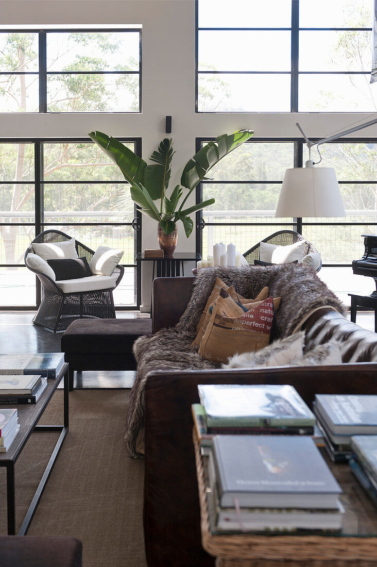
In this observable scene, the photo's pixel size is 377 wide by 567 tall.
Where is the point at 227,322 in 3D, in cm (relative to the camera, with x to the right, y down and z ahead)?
(18, 19, 230)

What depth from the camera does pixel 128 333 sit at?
9.89ft

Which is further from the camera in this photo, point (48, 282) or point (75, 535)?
point (48, 282)

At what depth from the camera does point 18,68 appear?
5.89m

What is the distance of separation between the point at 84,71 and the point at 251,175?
2398 millimetres

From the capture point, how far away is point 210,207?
19.9 feet

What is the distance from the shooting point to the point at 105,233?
20.0ft

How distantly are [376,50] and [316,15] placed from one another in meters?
1.48

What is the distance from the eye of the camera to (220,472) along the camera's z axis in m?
0.80

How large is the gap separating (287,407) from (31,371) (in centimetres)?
145

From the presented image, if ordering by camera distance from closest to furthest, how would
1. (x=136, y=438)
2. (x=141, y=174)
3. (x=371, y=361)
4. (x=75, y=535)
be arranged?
(x=371, y=361) < (x=75, y=535) < (x=136, y=438) < (x=141, y=174)

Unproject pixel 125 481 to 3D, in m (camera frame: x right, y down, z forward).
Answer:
(-0.26, 0.83, 2.04)

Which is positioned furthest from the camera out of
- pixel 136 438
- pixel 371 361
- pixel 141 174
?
pixel 141 174

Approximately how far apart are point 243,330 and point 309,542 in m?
1.51

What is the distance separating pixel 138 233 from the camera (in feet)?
19.8

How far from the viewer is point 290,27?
5.89 m

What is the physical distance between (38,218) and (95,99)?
160cm

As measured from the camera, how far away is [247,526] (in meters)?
0.77

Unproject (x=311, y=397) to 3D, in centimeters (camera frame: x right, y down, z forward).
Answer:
(33, 31, 131)

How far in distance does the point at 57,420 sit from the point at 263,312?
4.20 ft

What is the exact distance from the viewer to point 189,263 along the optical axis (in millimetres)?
5914

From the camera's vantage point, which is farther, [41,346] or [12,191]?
[12,191]

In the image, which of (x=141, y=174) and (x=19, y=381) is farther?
(x=141, y=174)
